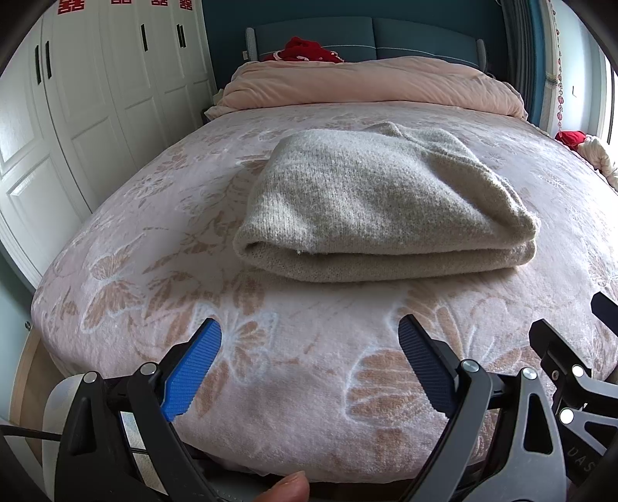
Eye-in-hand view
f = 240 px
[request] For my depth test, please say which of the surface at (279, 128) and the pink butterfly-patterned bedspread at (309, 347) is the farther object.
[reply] the surface at (279, 128)
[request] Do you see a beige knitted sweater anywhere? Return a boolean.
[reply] true
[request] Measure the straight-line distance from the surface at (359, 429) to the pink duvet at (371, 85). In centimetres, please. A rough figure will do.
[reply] about 104 cm
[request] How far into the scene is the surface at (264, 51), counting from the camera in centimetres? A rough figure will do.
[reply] about 131 cm
